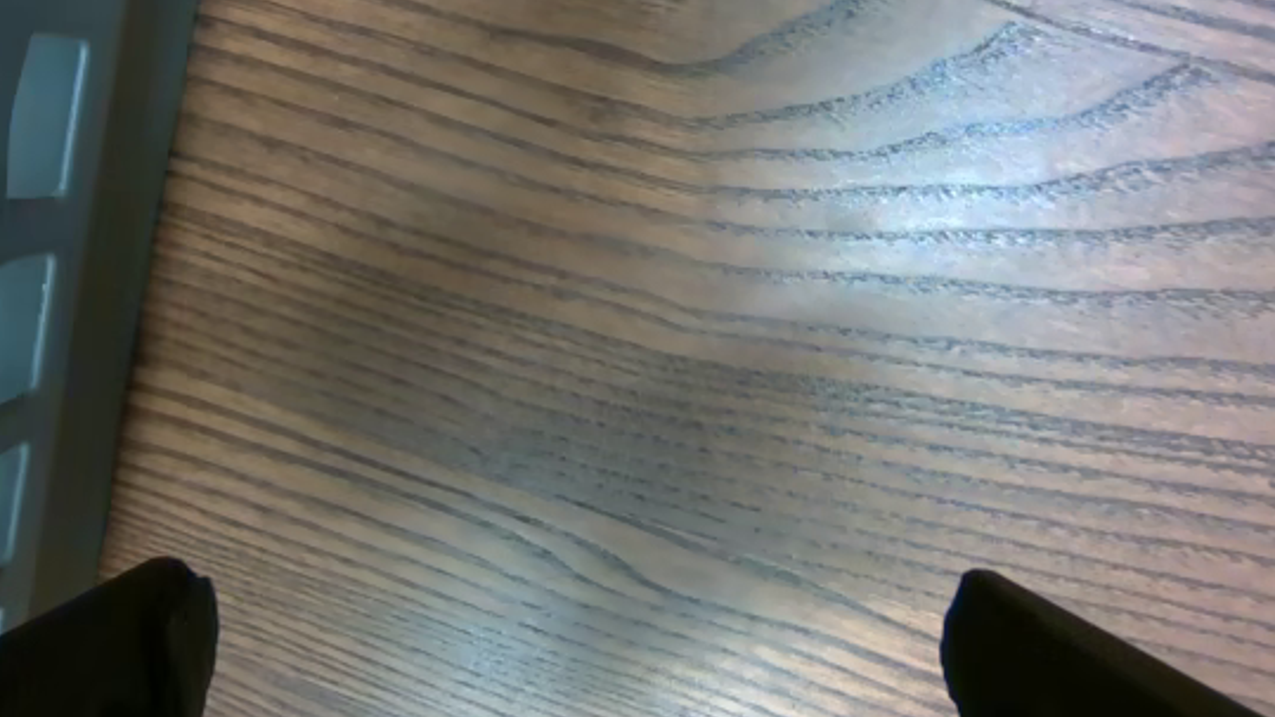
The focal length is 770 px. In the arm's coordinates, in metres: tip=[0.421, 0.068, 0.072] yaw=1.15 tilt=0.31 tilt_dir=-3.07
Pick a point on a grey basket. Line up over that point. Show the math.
Grey basket: at (1, 13)
Going straight down, the gripper lands at: (617, 424)
Gap right in the picture ≈ -0.080 m
Gap up in the picture ≈ 0.074 m
Picture right, in the arm's axes = (cos(yaw), sin(yaw)) = (cos(1.15), sin(1.15)) = (0.408, 0.913)
Picture up, in the arm's axes = (-sin(yaw), cos(yaw)) = (-0.913, 0.408)
Move = gap right × picture right + gap up × picture up = -0.080 × (0.408, 0.913) + 0.074 × (-0.913, 0.408) = (-0.100, -0.043) m
New position = tip + move = (0.421, 0.068) + (-0.100, -0.043) = (0.321, 0.025) m
Length of the move = √((-0.100)² + (-0.043)²) = 0.109 m
Lined up before the move (within 0.02 m)? 0.109 ≥ 0.02, so no
